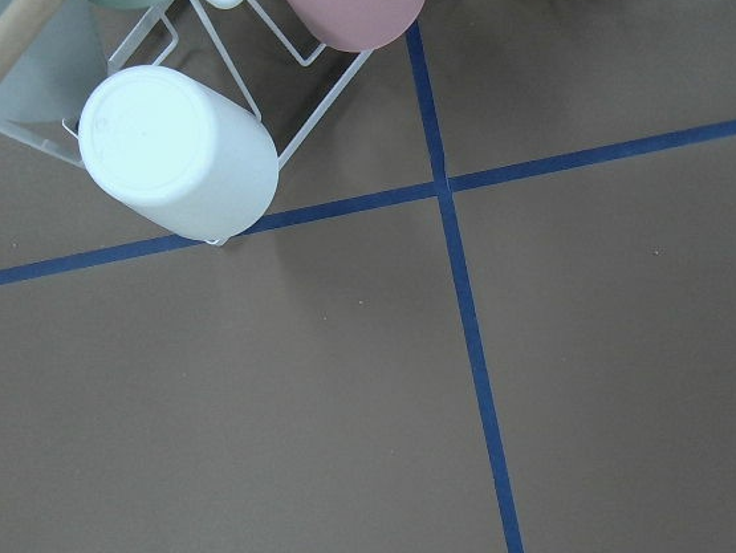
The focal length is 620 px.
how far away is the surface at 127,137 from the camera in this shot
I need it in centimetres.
25.1 cm or so.
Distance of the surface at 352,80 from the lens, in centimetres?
It's 41.3 cm away.
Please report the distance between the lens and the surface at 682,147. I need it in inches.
About 15.6 in.
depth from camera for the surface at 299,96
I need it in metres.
Approximately 0.414 m.
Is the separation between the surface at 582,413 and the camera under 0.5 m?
Yes
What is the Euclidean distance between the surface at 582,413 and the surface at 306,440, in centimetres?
The distance is about 18.2 cm.
